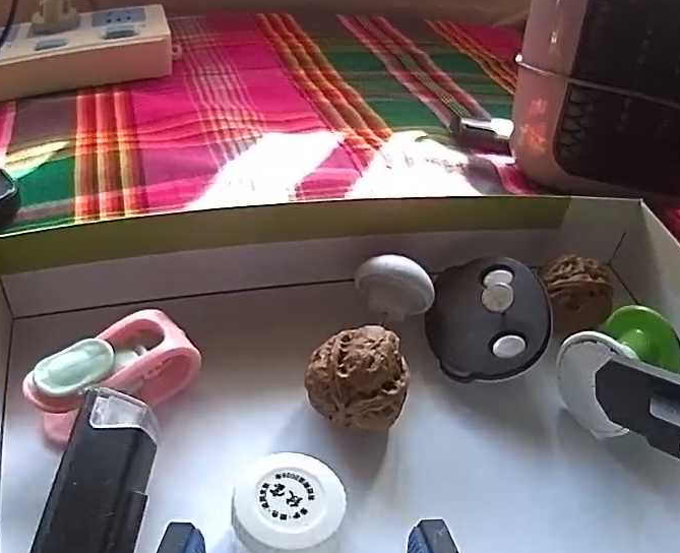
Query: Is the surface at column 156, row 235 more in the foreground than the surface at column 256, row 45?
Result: yes
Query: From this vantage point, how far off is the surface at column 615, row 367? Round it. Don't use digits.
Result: fifteen centimetres
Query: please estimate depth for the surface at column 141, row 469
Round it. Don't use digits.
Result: thirteen centimetres
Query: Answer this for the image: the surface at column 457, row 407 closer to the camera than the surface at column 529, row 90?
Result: yes
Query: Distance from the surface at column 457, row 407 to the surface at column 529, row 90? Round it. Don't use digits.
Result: sixteen centimetres
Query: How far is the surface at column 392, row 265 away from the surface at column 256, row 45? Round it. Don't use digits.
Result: twenty-seven centimetres
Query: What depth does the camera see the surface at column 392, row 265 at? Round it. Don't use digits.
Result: nineteen centimetres
